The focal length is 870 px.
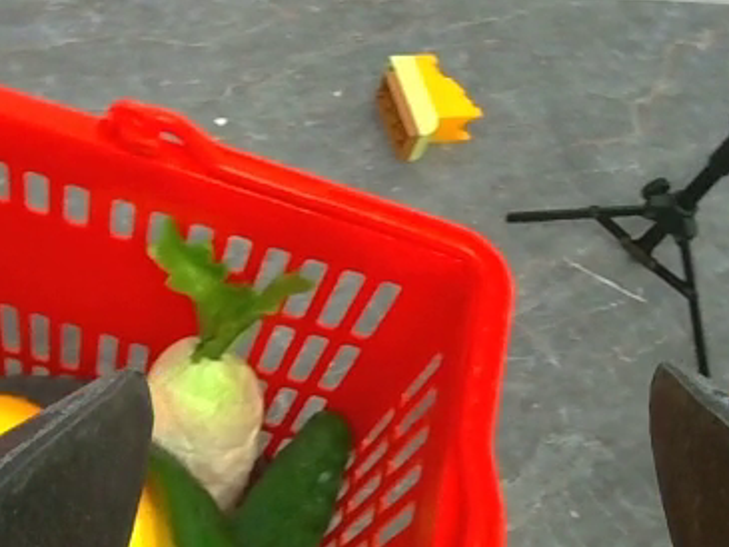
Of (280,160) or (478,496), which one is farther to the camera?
(280,160)

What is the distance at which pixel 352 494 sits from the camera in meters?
0.388

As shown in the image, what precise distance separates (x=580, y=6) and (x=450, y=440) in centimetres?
64.0

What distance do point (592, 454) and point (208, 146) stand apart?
0.365 metres

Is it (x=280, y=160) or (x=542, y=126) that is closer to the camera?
(x=280, y=160)

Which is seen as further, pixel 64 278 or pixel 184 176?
pixel 64 278

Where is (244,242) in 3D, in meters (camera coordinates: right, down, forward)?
(-0.052, -0.014, 0.385)

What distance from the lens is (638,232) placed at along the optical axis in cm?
66.7

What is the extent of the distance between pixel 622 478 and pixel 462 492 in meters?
0.325

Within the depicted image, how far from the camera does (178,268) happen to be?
347mm

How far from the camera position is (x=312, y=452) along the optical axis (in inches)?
15.77

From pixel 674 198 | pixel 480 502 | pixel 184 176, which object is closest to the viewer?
pixel 480 502

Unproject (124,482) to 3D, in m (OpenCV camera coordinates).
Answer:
(-0.037, 0.033, 0.136)

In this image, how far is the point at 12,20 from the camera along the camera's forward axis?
639 millimetres

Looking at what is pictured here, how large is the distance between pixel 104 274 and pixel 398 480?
15.1cm

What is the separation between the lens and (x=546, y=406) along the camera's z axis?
577mm

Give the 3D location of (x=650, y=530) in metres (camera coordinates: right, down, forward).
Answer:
(0.185, 0.166, 0.546)

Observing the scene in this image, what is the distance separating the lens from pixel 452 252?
0.323 meters

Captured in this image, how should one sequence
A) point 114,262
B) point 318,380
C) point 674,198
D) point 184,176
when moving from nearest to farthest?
point 184,176
point 114,262
point 318,380
point 674,198

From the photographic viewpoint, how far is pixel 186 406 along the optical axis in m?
0.364

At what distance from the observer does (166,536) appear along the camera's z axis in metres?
0.353

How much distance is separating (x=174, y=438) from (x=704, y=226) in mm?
504

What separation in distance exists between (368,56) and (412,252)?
41.8 centimetres
